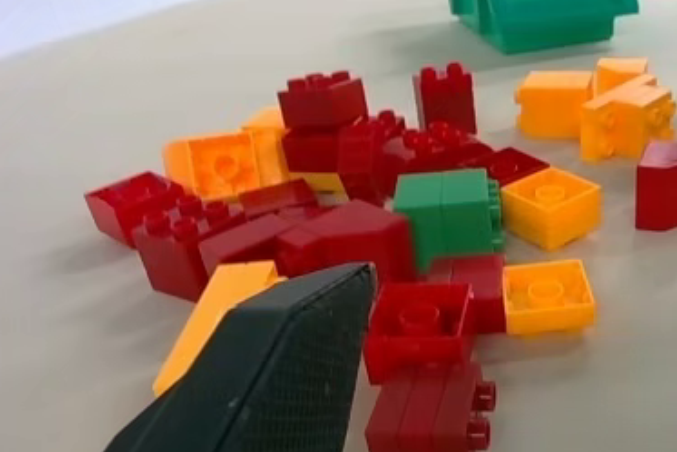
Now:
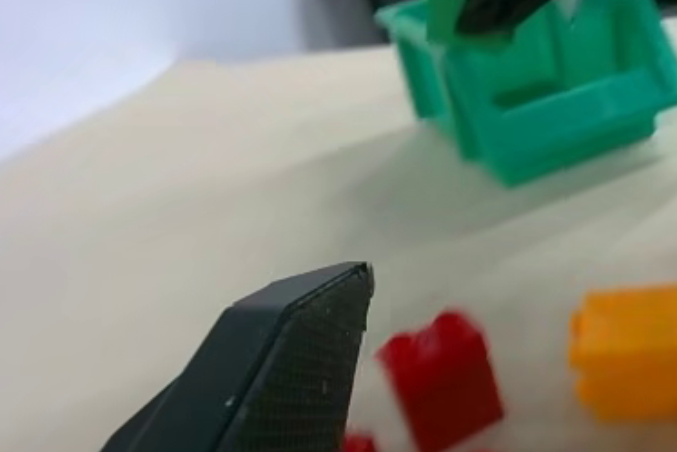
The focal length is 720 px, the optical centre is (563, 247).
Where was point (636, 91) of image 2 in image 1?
[601, 2]
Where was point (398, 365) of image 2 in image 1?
[422, 75]
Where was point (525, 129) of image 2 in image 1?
[523, 13]
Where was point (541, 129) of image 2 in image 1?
[534, 15]
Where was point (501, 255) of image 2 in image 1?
[493, 82]
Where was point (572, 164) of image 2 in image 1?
[553, 47]
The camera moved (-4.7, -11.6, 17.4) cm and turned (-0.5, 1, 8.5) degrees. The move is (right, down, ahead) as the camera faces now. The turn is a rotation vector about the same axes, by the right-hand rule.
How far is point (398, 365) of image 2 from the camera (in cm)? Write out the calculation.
In image 1: (422, 75)
Lens distortion: small
With the camera's turn undone = (422, 75) rotated by (0.5, -1, -8.5) degrees = (384, 92)
Shift in y = 92 - 365 = -273 px
Pixels from centre = 92 - 247 = -155 px
Depth = (focal length · move down - pixels from centre · move ahead) / shift = (720 · (-11.6) - (-155) · 17.4) / (-273) = (-8352 - (-2697)) / (-273) = -5655 / (-273) = 20.7 cm
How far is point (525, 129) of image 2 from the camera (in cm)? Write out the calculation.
In image 1: (523, 13)
Lens distortion: small
With the camera's turn undone = (523, 13) rotated by (0.5, -1, -8.5) degrees = (476, 15)
Shift in y = 15 - 129 = -114 px
Pixels from centre = 15 - 247 = -232 px
Depth = (focal length · move down - pixels from centre · move ahead) / shift = (720 · (-11.6) - (-232) · 17.4) / (-114) = (-8352 - (-4036.8)) / (-114) = -4315.2 / (-114) = 37.9 cm
